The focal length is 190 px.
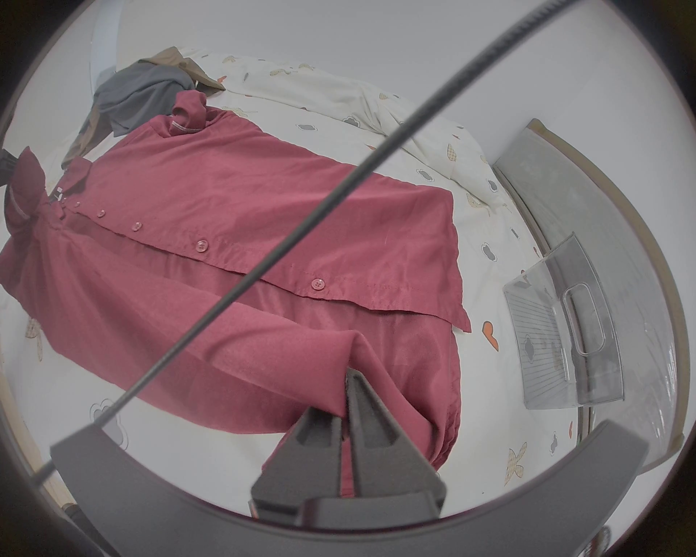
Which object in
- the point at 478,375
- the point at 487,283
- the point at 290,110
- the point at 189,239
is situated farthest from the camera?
the point at 290,110

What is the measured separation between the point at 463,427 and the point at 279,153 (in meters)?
0.41

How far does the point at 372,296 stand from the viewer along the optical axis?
0.538 feet

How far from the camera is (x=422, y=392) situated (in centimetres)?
12.7

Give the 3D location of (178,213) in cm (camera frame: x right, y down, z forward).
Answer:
(-16.8, -6.5, 14.1)

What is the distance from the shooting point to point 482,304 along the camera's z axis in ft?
0.74

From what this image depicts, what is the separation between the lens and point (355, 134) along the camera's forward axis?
37.6cm

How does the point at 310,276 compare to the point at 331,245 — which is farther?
the point at 331,245

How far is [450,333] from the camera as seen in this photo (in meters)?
0.16

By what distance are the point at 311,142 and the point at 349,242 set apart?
0.24 metres

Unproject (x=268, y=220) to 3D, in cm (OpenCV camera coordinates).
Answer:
(-7.5, -5.6, 16.8)

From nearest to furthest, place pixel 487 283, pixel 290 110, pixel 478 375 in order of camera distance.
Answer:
pixel 478 375, pixel 487 283, pixel 290 110

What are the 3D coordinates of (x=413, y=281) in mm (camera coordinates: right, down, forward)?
(64, 2, 178)

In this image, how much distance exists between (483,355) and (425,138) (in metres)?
0.48

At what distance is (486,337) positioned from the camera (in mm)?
199

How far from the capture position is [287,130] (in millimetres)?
304

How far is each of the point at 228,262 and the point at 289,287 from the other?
5.5 centimetres

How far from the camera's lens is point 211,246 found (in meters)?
0.14

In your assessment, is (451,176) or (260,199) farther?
(451,176)

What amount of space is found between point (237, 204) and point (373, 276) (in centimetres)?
15.4

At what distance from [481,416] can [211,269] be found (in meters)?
0.30

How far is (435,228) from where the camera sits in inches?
9.40

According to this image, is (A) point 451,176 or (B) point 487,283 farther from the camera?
(A) point 451,176
